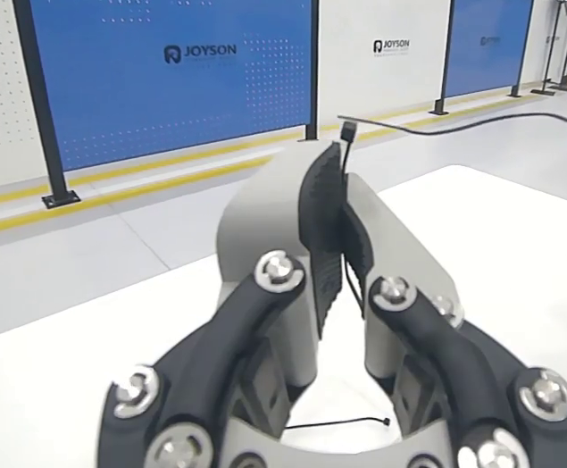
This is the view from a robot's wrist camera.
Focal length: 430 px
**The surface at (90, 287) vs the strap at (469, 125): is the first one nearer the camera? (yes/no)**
Yes

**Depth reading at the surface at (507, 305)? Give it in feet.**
1.4 ft

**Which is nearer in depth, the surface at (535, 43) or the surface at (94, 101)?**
The surface at (94, 101)

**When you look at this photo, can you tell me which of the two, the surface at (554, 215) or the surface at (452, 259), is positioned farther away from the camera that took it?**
The surface at (554, 215)

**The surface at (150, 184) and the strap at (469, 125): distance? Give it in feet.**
7.5 ft

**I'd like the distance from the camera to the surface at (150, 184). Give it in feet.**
7.2 ft

